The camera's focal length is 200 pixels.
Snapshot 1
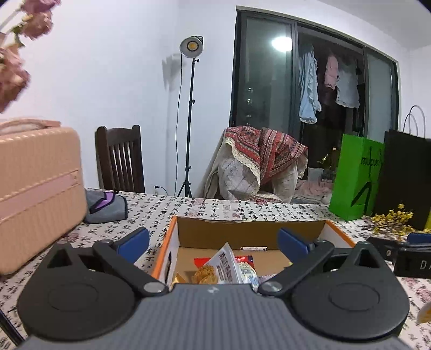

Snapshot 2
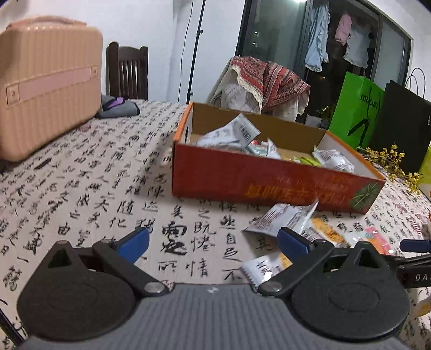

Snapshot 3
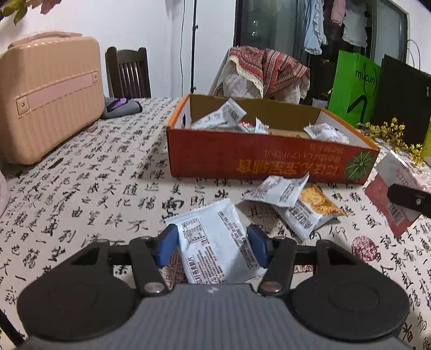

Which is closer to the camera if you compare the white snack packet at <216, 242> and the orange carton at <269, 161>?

It looks like the white snack packet is nearer.

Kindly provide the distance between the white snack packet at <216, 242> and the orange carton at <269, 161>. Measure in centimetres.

approx 14.7cm

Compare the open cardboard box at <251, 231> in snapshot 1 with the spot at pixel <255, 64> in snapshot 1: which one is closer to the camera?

The open cardboard box at <251, 231> in snapshot 1.

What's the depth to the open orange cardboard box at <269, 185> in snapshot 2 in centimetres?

Around 23.1cm.

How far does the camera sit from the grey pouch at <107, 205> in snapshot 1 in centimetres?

Approximately 51.1cm.

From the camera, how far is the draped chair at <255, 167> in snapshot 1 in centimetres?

It's about 109.8cm away.

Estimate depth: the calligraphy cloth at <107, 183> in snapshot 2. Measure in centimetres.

Roughly 23.8cm from the viewpoint.

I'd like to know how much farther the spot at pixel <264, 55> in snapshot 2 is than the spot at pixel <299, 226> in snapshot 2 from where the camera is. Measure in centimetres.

Depth difference is 153.7cm.

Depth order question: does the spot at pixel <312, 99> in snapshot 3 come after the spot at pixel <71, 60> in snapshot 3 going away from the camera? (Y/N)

Y

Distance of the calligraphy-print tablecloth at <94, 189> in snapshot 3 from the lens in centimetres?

23.7cm.

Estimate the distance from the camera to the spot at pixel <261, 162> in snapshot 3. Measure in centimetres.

Close to 25.3cm.

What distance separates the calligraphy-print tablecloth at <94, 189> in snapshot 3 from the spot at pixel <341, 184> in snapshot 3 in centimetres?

It comes to 36.6cm.

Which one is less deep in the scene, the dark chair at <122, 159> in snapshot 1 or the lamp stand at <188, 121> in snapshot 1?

It looks like the dark chair is nearer.

